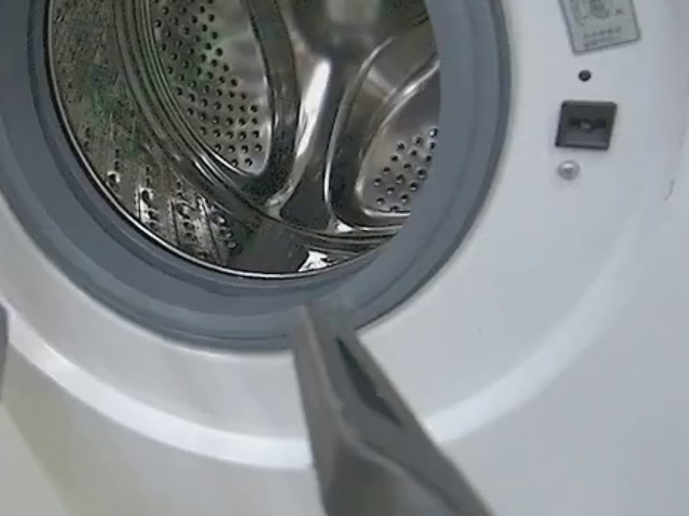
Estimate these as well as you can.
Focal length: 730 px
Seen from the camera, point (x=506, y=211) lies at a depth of 40 cm.
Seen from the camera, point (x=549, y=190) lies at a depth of 39 cm.
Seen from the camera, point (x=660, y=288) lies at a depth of 38 cm.
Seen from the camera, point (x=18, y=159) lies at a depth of 48 cm.
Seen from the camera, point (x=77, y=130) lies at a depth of 57 cm.
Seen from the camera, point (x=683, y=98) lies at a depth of 35 cm.
